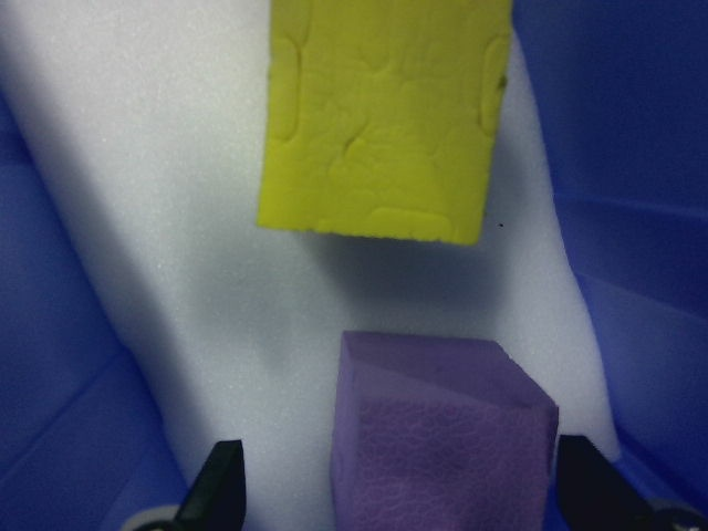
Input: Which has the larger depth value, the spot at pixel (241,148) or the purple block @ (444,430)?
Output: spot at pixel (241,148)
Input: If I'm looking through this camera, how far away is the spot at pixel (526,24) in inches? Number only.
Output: 6.9
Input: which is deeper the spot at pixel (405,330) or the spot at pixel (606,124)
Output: spot at pixel (405,330)
